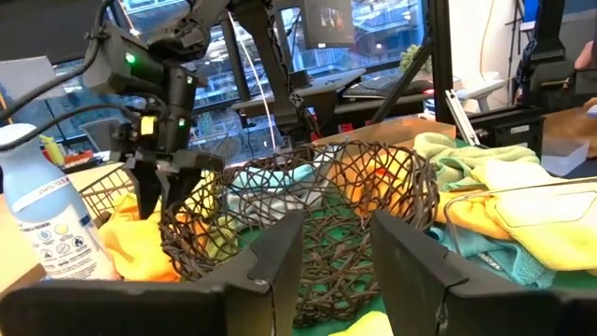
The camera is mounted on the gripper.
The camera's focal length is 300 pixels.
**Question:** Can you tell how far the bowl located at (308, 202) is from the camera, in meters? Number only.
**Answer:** 0.503

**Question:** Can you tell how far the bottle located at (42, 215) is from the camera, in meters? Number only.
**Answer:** 0.305

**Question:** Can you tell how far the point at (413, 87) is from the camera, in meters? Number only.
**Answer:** 1.010

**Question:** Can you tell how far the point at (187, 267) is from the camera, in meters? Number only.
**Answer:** 0.264

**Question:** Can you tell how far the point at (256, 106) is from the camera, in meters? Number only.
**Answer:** 1.225

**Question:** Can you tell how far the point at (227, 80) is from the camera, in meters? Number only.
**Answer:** 3.394

